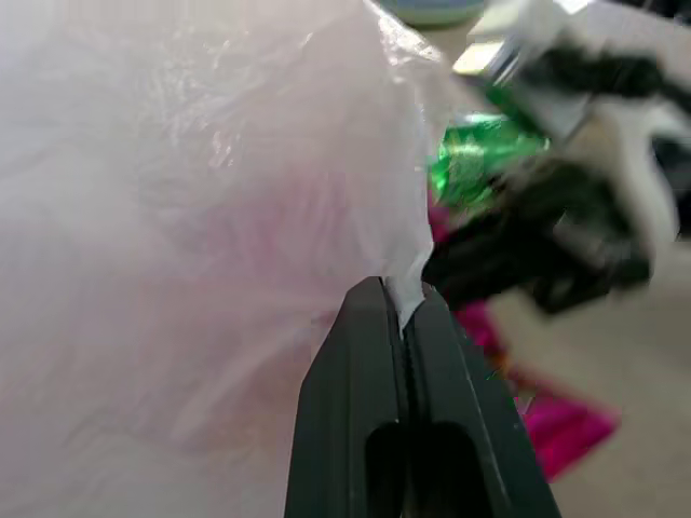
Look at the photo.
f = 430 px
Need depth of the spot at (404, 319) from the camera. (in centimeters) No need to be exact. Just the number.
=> 7
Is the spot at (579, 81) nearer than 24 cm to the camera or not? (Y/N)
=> Y
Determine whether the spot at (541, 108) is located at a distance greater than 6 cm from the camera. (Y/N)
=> Y
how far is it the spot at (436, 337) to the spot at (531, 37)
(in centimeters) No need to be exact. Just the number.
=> 10
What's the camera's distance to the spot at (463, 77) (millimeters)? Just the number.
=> 129
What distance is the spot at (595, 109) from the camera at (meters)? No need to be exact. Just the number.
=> 0.13
